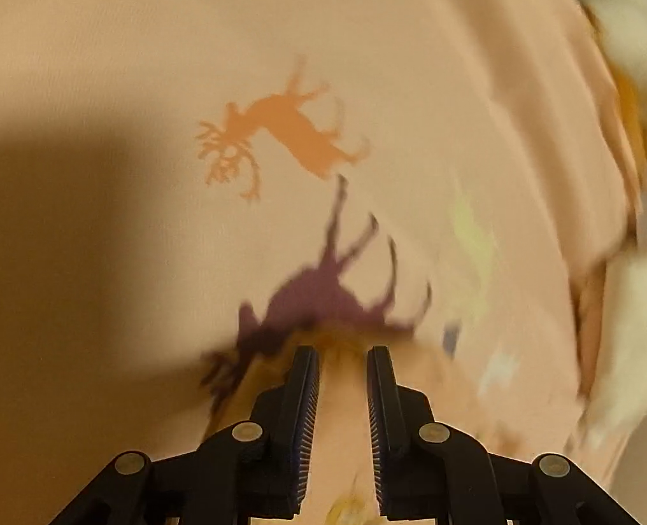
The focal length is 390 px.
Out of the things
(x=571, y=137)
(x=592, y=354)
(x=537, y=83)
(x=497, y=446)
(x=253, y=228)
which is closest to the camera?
(x=253, y=228)

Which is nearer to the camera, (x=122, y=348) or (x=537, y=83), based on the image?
(x=122, y=348)

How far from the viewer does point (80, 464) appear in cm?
8.7

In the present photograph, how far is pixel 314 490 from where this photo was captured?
0.14 m

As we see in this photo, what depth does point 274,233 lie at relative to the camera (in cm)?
14.3

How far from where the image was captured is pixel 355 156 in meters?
0.17

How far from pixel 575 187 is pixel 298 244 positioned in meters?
0.32

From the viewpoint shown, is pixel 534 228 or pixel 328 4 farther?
pixel 534 228

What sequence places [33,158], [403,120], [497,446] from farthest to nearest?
[497,446], [403,120], [33,158]

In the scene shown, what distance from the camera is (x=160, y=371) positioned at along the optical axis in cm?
10.9

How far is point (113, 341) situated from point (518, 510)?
11.1 cm

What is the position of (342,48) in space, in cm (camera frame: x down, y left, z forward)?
(-10.8, -0.8, 17.7)

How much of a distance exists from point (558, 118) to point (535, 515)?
13.31 inches

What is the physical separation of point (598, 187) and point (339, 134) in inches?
13.03

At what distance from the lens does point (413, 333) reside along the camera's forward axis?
0.621 ft

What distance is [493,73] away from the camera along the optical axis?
0.28 meters

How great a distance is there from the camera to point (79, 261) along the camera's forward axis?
0.10m

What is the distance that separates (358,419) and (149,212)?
0.11m

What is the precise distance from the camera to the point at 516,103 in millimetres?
291

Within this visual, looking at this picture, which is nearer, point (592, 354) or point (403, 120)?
point (403, 120)

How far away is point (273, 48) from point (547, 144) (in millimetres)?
274

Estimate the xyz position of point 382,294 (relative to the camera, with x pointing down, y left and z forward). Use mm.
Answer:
(15, -27, 177)

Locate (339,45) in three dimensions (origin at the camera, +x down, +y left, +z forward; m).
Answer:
(-0.109, -0.006, 0.176)
